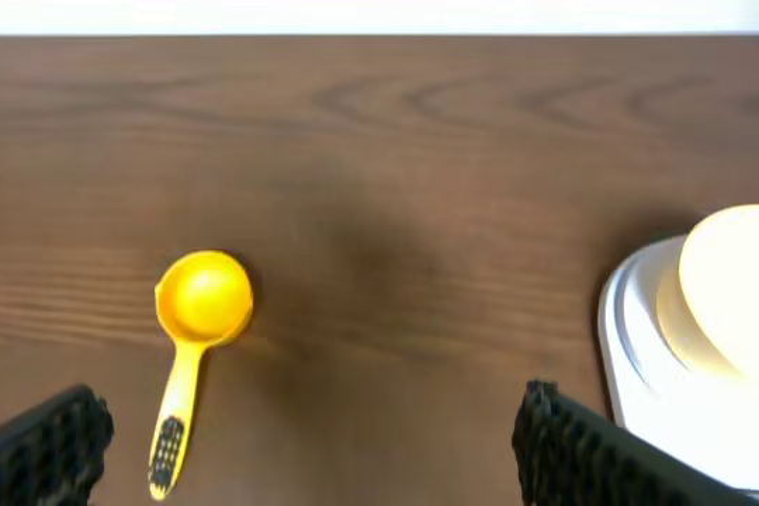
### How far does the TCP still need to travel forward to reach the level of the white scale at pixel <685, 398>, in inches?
Approx. 5.0 inches.

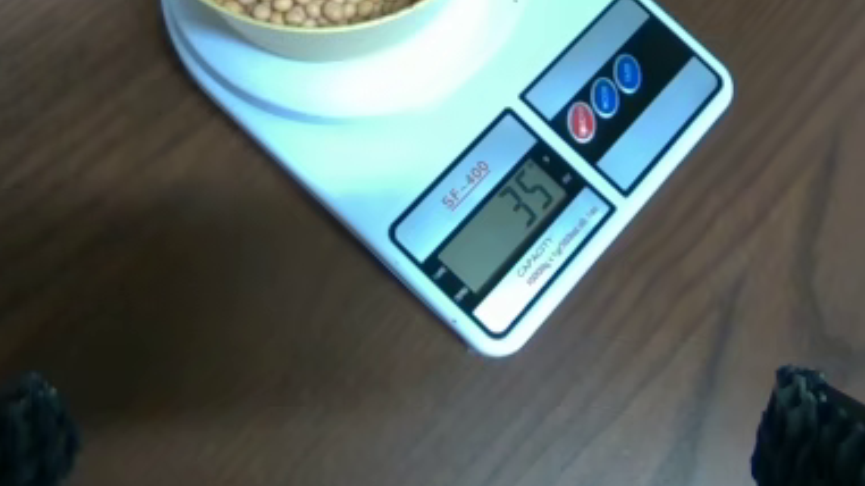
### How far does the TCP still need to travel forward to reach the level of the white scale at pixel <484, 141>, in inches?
Approx. 7.0 inches.

